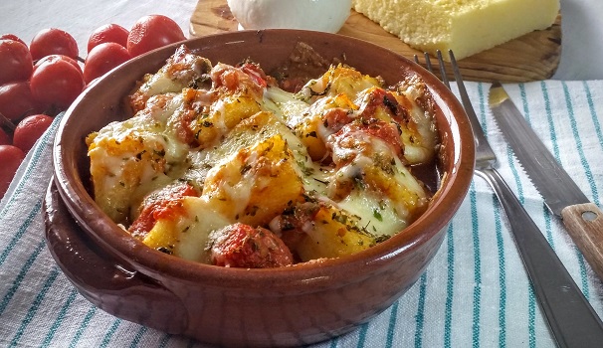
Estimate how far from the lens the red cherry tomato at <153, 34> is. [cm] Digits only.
53.6
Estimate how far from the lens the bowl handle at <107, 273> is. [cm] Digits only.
35.7
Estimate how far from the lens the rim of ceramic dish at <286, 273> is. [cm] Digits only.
33.7
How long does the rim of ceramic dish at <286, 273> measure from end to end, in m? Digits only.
0.136
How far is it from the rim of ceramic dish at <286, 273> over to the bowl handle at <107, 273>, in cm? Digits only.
6.3
